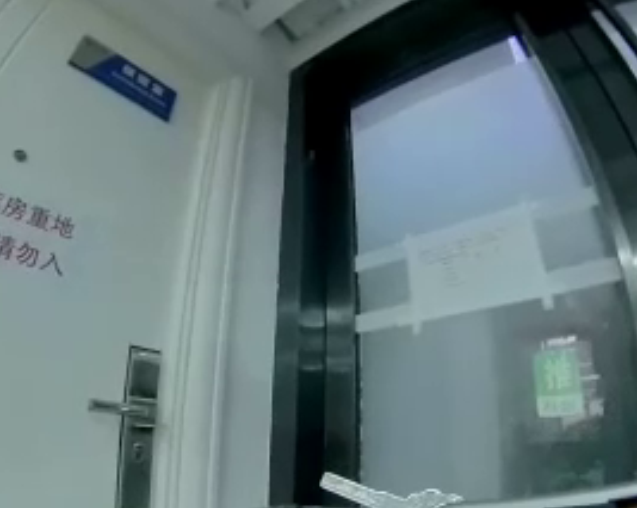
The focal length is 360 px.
how far is the lock located at [139, 430] from the spot at [211, 375] in real life
(Unit: metres)
0.18 meters
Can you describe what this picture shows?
A tilted view shows a white door with a blue sign and red Chinese writing, next to a dark-framed glass panel with a sheet of paper taped to it.
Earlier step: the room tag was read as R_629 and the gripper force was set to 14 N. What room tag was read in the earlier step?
The room tag was read as R_629.
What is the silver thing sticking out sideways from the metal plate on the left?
A door handle
Could you estimate how far the lock located at [139, 430] is from the camera in metres?
0.55 meters
